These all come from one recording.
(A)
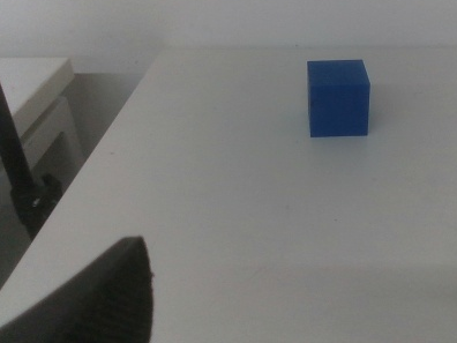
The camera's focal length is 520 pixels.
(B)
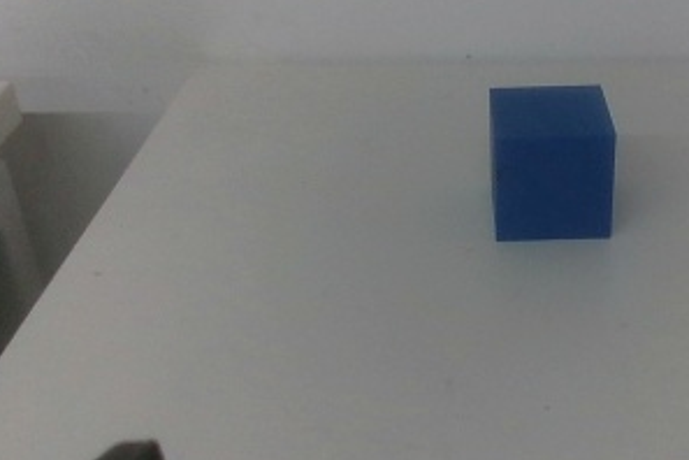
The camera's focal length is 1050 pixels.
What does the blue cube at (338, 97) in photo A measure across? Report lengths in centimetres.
5 centimeters.
